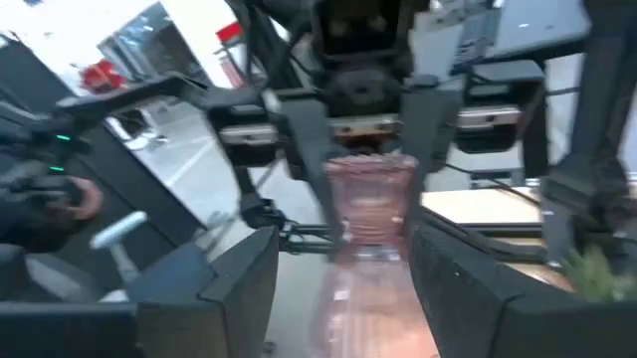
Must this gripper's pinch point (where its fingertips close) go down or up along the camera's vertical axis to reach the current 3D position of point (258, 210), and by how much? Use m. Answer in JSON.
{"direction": "down", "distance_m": 0.050}

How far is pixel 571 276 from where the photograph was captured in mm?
385

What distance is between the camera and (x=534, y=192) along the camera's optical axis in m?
0.609

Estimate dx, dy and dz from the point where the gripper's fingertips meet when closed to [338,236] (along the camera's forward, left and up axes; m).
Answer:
(0.033, 0.000, -0.006)

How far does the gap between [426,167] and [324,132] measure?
0.053 m

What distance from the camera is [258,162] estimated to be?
0.714ft

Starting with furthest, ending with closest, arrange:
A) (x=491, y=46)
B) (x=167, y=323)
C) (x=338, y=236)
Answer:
(x=491, y=46) > (x=338, y=236) > (x=167, y=323)

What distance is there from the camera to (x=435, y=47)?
4.042ft

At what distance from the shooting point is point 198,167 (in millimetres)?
4081

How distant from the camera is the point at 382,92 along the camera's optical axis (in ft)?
0.581

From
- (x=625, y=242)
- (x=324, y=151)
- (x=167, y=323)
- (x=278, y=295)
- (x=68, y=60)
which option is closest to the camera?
(x=167, y=323)

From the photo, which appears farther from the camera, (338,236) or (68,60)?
(68,60)

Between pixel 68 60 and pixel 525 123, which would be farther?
pixel 68 60

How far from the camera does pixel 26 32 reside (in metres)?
3.279

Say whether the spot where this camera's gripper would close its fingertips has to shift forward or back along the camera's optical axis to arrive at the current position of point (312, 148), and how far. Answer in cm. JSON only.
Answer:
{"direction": "forward", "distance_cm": 5.6}

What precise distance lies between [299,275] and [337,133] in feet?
6.068

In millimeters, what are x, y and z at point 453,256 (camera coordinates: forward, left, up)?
(78, -34, -18)

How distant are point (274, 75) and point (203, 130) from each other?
480.5 centimetres

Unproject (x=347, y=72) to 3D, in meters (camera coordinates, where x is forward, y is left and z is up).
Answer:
(0.176, -0.018, 0.059)

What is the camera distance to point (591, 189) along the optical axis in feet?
1.282

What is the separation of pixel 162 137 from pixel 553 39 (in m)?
5.277

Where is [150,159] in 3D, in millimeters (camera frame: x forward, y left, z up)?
(5014, 2566, 329)

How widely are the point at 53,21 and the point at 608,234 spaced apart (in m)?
4.700

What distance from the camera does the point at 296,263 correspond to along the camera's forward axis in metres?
2.043

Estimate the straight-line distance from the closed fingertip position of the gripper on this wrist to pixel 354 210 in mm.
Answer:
34

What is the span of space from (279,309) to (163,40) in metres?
3.628

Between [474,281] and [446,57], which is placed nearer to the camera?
[474,281]
